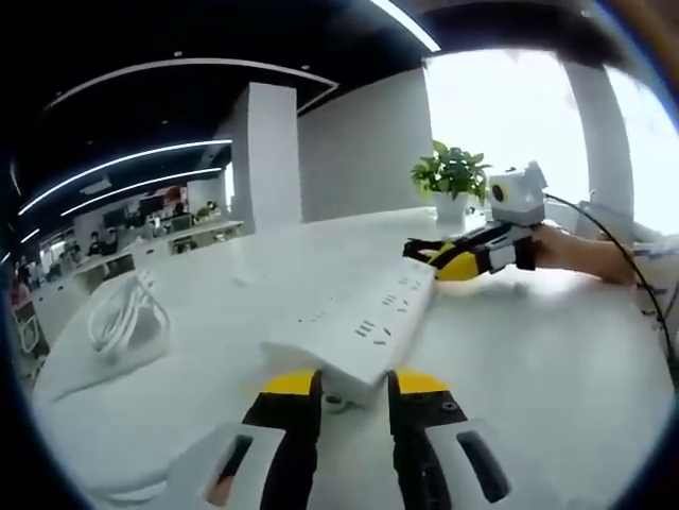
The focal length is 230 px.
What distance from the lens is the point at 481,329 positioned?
174 mm

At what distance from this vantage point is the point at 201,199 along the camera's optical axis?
3.956 metres

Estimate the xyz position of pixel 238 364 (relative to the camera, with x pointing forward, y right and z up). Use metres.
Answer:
(0.149, -0.088, -0.079)

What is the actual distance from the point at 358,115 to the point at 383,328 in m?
3.081

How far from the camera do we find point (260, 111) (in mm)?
2188

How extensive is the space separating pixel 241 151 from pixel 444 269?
116.27 inches

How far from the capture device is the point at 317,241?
0.573 m

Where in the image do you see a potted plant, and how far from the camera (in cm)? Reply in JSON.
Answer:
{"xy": [451, 175], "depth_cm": 79.7}

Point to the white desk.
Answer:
[552,361]

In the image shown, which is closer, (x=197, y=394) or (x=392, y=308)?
(x=197, y=394)

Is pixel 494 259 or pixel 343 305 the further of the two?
pixel 494 259

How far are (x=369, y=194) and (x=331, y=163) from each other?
78.6cm

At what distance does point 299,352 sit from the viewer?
4.61 inches

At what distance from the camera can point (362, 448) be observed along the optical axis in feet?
0.283

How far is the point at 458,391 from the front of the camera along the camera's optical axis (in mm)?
115

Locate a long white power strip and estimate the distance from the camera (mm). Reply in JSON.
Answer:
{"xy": [366, 319], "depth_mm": 154}

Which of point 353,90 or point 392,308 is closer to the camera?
point 392,308

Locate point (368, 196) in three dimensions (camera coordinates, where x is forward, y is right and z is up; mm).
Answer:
(2727, 251, 872)

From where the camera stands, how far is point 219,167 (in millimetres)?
4307

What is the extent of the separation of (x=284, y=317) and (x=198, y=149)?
502.2 centimetres
